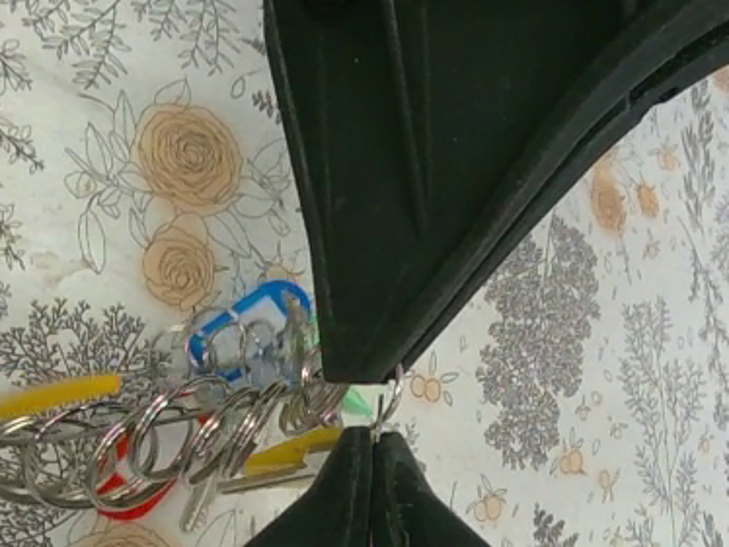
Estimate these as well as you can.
the spot at pixel 581,353 range from camera: 38.0 centimeters
additional distance the spot at pixel 722,335 beyond the spot at pixel 390,49: 32.6 centimeters
measured depth of the spot at pixel 470,479: 32.1 centimeters
nearer of the spot at pixel 595,320 and the spot at pixel 587,148: the spot at pixel 587,148
